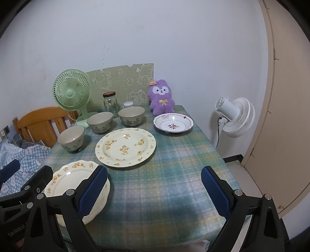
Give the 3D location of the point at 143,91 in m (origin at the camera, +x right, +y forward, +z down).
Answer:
(-0.073, 0.742, -0.223)

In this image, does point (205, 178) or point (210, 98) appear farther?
point (210, 98)

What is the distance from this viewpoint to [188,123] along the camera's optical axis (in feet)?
1.75

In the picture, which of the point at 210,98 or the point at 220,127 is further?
the point at 210,98

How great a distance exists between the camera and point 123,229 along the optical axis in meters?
0.18

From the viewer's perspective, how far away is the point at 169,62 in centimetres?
66.8

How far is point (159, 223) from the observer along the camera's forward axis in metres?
0.19

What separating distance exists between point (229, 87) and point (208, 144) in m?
0.64

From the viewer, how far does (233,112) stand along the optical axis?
25.46 inches

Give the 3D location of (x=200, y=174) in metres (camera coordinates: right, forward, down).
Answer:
(0.128, 0.306, 0.138)

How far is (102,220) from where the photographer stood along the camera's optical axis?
19.1cm

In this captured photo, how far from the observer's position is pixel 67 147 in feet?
1.16

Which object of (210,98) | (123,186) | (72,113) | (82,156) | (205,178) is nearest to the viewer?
(205,178)

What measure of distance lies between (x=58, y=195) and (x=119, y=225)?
0.659 feet

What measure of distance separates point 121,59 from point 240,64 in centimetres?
87.7

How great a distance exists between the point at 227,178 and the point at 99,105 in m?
0.81

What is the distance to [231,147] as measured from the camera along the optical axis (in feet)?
3.64
